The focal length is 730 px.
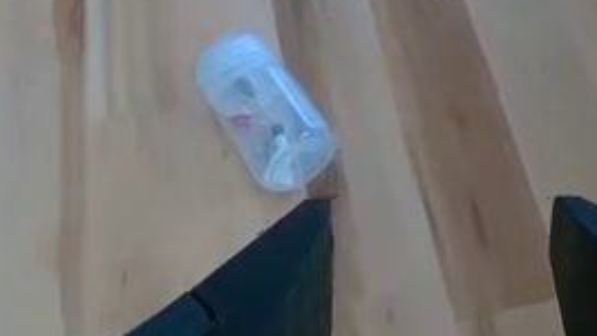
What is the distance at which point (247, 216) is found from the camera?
0.293 metres

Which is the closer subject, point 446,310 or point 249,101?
point 446,310

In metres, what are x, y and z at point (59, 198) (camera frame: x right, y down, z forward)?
(-0.095, 0.011, 0.307)

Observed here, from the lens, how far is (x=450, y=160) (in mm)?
292

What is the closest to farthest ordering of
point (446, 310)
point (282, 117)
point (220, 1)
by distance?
point (446, 310), point (282, 117), point (220, 1)

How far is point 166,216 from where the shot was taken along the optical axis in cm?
29.7

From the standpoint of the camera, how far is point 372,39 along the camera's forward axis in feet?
1.063

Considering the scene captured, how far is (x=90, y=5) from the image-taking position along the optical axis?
35.2cm

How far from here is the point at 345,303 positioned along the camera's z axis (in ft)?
0.893

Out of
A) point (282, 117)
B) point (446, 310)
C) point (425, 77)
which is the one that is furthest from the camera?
point (425, 77)

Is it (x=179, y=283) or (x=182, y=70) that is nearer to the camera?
(x=179, y=283)

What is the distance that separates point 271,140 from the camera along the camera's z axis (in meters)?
0.294

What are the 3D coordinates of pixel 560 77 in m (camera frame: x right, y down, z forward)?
(0.114, -0.039, 0.303)

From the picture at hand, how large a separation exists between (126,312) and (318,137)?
0.096 meters

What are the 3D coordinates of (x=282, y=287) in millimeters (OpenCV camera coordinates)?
(-1, 12, 77)

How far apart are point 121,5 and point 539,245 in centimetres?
22.0

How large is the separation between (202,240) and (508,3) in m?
0.173

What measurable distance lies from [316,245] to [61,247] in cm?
22.8

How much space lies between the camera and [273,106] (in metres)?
0.293

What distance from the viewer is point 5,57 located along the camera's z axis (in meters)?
0.343

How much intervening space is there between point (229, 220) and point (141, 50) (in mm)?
96

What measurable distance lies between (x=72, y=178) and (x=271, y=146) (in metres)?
0.084

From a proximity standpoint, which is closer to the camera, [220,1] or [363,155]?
[363,155]
